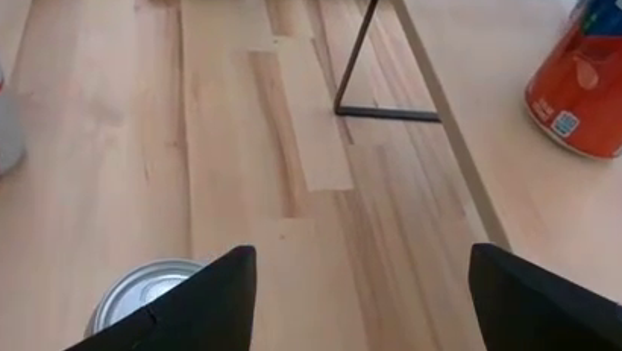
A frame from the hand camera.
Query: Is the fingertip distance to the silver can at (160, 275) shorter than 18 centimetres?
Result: yes
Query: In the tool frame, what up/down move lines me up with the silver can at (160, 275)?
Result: 5.1 centimetres down
